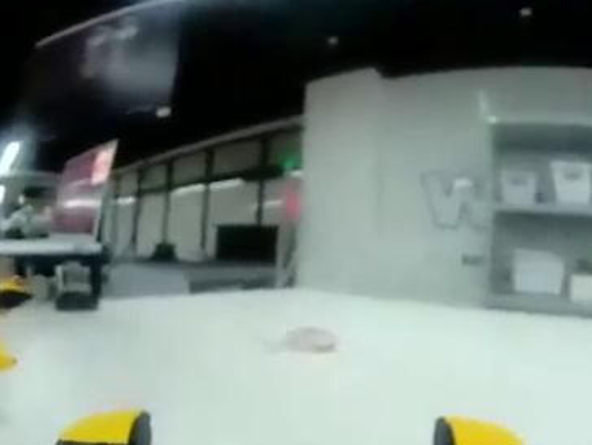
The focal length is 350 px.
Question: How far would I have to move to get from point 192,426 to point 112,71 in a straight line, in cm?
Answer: The distance is about 82 cm.

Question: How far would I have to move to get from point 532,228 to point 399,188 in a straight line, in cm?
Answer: The distance is about 126 cm.

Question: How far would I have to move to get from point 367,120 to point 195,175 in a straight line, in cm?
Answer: The distance is about 279 cm.

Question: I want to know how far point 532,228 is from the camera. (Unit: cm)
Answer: I'd say 237 cm.

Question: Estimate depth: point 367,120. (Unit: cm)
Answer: Point 367,120 sits about 323 cm away.

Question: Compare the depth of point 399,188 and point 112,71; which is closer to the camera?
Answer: Point 112,71 is nearer the lens.

